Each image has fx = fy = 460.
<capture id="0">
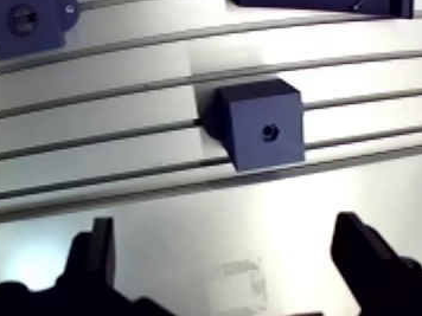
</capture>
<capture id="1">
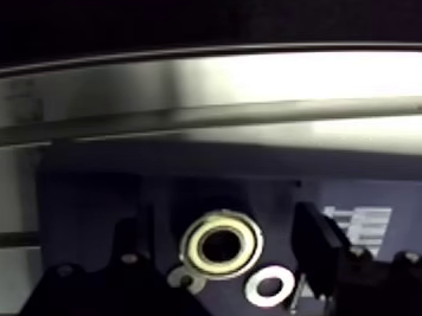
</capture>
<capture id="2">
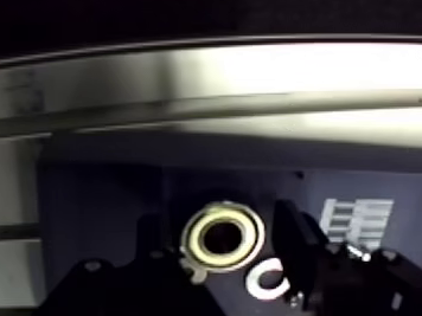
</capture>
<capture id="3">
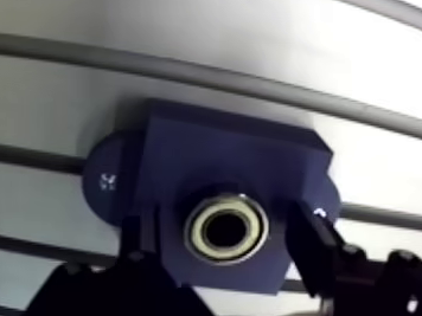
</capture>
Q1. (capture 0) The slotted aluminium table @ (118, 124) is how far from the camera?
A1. 501 millimetres

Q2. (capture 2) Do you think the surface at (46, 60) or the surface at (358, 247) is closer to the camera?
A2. The surface at (46, 60)

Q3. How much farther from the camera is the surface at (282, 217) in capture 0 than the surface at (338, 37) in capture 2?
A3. 389 millimetres

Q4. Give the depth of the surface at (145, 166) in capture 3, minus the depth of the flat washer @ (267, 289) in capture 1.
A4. -36 millimetres

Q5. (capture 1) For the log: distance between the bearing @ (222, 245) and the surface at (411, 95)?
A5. 109 millimetres

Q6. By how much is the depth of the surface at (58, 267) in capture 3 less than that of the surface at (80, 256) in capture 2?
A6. 63 millimetres

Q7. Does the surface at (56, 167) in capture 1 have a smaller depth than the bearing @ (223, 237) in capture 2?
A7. Yes

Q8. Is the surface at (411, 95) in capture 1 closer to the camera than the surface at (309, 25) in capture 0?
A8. Yes

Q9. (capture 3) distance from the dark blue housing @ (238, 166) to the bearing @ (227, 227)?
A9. 25 millimetres

